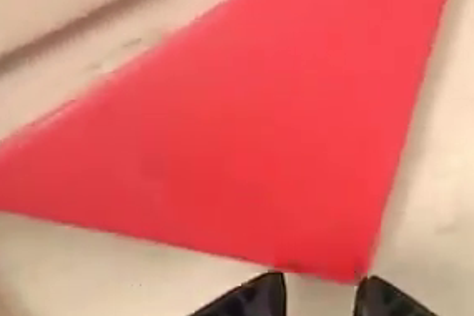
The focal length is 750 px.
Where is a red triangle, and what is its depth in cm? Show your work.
Pixel: (246, 148)
Opposite edges: (207, 12), (369, 268)
Size in pixels = √((369 - 207)² + (268 - 12)²) = 303 px
Real size ≈ 4.9 cm
Depth = focal length · real size / size in pixels = 750 · 4.9 / 303 = 12.1 cm
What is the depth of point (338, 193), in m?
0.121
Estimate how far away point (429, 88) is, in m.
0.123
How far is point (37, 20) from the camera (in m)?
0.107
